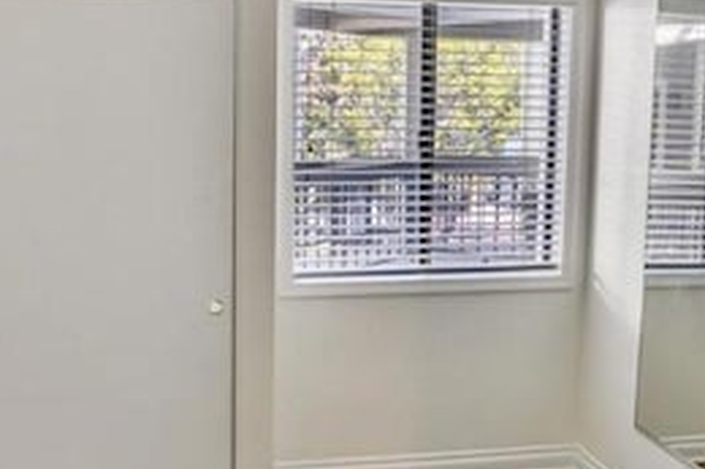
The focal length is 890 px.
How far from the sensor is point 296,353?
356 cm

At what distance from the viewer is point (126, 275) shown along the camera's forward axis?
3.03 m

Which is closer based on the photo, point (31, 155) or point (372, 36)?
point (31, 155)

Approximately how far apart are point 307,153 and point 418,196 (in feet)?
1.61

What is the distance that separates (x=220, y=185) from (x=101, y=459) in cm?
104

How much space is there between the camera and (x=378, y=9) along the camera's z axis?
3466 millimetres

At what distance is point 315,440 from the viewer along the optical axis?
3624mm

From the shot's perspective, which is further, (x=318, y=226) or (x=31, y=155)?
(x=318, y=226)

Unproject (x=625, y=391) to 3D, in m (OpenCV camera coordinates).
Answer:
(1.05, 0.61, 3.46)

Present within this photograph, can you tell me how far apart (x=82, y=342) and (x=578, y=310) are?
203 centimetres

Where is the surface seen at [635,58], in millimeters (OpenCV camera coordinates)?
(1071, -668, 3367)

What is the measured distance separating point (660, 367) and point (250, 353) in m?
1.46

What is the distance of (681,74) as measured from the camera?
309cm

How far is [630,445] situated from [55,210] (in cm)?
229

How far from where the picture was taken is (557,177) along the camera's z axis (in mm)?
3717

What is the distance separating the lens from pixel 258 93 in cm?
301

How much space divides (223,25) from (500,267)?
154cm

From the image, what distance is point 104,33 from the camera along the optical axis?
9.55 feet

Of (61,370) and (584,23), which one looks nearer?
(61,370)

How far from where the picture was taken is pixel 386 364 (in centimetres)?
364

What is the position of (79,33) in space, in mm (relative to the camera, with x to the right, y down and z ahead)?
(-894, -659, 2900)
